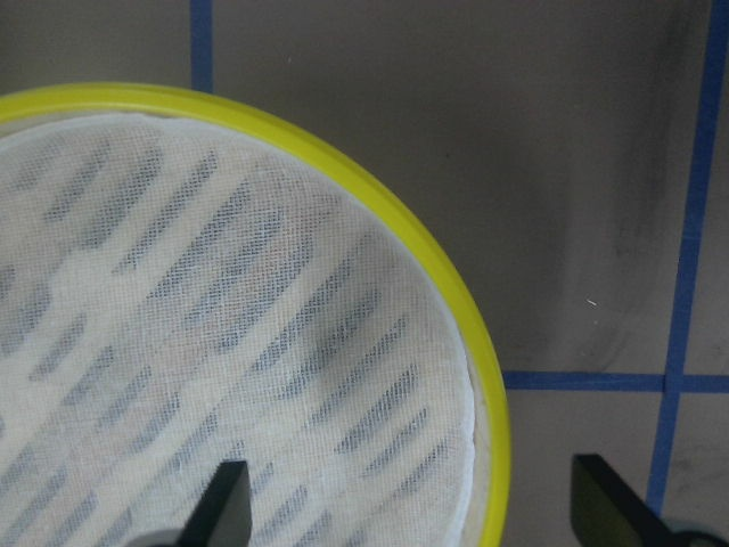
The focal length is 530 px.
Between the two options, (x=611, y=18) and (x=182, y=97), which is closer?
(x=182, y=97)

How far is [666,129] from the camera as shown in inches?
9.90

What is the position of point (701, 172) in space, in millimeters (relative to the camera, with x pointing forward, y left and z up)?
(255, -161, 47)

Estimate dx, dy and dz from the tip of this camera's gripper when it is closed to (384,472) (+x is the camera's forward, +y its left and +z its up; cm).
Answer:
(2.9, 0.6, -1.2)

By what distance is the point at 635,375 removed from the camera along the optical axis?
10.79 inches

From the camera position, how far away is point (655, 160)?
0.25 m

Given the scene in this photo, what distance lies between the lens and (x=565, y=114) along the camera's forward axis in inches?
9.82

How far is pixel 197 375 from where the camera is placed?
18.5cm

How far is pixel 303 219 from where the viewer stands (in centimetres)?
17.0

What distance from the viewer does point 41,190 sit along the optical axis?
0.542ft

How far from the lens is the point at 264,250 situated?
175 millimetres

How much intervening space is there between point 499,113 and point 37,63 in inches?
8.54

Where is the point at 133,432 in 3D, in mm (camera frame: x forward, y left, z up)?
(188, 85, -58)

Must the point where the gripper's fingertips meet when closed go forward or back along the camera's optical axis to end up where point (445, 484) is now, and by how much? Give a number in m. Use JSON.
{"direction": "forward", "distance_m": 0.024}

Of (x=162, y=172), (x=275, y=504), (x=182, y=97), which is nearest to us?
(x=182, y=97)

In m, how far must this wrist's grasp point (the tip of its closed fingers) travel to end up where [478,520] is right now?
0.03

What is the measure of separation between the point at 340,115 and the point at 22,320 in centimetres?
15.4

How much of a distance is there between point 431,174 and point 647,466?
0.20 m

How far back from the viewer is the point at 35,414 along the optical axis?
0.18 metres

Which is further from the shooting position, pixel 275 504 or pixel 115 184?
pixel 275 504

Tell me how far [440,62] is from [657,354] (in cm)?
18.5

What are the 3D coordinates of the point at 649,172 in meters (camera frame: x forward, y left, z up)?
(0.255, -0.135, 0.047)

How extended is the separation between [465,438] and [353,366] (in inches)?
1.78

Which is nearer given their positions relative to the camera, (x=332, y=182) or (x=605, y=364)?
(x=332, y=182)

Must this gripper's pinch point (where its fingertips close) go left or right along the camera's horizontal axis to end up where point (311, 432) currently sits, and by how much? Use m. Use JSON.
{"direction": "left", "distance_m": 0.032}

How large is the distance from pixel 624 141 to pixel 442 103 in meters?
0.09

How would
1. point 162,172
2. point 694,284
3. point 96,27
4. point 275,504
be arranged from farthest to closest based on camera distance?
point 694,284, point 96,27, point 275,504, point 162,172
